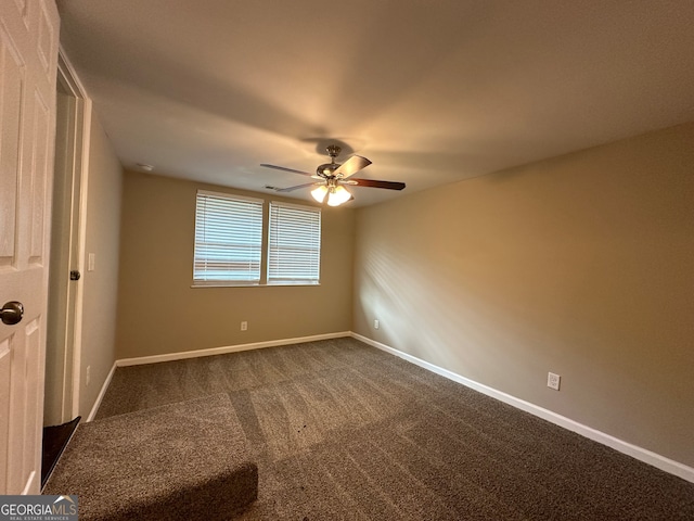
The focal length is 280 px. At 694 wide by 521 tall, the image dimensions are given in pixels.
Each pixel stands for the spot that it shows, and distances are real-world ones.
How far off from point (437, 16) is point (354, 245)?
3818mm

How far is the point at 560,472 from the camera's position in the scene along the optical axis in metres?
1.83

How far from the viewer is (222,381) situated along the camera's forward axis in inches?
117

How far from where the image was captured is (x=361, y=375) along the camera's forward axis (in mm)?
3242

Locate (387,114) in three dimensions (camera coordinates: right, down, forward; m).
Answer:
(0.27, -0.96, 1.86)

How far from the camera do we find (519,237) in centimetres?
268

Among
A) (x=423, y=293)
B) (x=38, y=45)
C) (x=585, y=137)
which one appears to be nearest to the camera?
(x=38, y=45)

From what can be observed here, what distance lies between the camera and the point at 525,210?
2.65 m

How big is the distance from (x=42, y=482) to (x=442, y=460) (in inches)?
82.5

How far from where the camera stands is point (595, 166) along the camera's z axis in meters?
2.21

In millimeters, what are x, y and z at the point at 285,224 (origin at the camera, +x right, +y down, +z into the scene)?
(-925, -549, 4277)

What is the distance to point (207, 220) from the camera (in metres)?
3.69

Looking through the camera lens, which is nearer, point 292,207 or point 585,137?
point 585,137

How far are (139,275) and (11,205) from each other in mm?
2907

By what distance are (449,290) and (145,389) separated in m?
3.32

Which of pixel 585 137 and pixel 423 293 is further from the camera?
pixel 423 293

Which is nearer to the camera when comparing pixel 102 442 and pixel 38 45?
pixel 38 45

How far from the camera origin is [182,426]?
1.65 meters

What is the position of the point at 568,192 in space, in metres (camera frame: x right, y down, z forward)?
(1.84, -0.56, 2.36)

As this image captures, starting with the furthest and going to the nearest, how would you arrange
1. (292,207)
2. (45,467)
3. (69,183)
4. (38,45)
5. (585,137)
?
1. (292,207)
2. (585,137)
3. (69,183)
4. (45,467)
5. (38,45)

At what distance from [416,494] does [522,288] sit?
6.39 feet

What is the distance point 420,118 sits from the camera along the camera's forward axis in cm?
190

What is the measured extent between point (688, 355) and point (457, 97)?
2.20m
